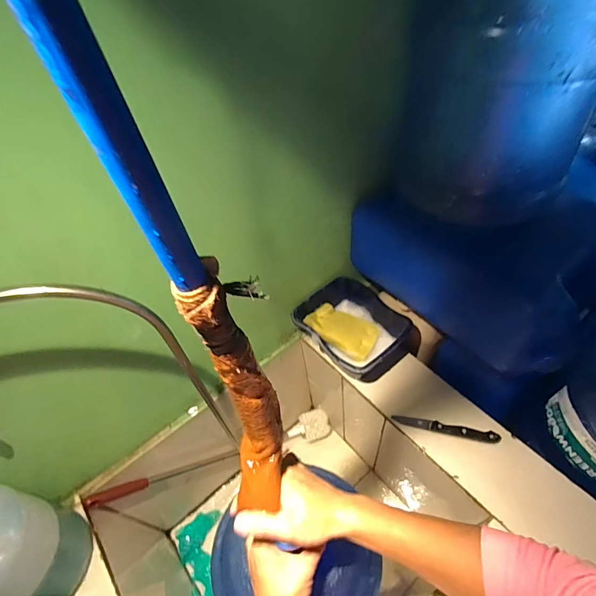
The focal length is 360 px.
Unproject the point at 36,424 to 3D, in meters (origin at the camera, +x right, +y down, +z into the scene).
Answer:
(-0.377, 0.184, 0.524)

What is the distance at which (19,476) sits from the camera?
1.687ft

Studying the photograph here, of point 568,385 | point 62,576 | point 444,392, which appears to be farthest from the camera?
point 444,392

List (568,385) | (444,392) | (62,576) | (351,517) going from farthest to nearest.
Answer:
(444,392)
(568,385)
(62,576)
(351,517)

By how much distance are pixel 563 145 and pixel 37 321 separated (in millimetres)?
718

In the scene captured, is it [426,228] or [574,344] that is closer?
[574,344]

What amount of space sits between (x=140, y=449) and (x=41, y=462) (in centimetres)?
15.6

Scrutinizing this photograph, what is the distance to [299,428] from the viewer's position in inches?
38.30

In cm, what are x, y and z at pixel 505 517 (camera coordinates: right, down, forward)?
(32.2, 34.1, 52.1)

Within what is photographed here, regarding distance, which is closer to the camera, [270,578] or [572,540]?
[270,578]

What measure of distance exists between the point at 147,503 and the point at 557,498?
0.850m

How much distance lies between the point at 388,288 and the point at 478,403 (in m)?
0.271

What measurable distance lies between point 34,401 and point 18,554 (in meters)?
0.190

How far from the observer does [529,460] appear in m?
0.564

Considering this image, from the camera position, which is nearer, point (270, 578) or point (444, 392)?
point (270, 578)

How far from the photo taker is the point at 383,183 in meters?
0.624

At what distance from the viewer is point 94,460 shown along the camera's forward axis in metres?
0.618

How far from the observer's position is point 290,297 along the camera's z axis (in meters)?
0.712

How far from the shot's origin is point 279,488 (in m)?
0.396

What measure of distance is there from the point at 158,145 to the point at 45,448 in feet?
1.543

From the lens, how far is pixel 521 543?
0.329m

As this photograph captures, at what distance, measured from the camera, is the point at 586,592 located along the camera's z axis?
0.876 ft

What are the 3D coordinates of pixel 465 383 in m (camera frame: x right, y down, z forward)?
(0.320, 0.164, 0.662)
